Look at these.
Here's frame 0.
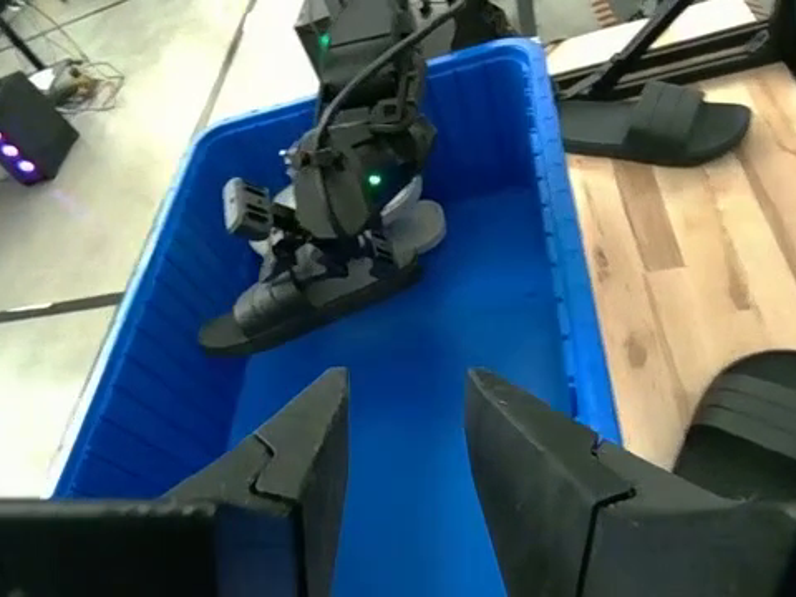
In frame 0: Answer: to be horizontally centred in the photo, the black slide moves left.
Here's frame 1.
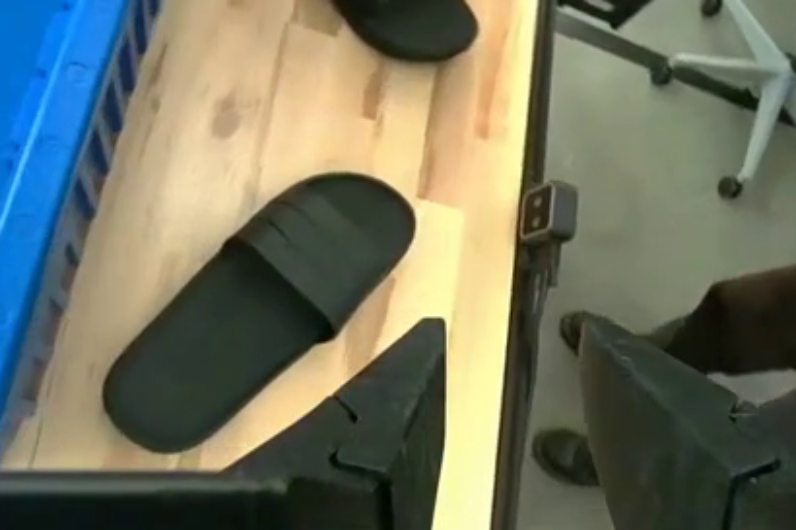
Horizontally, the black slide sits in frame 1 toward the left.
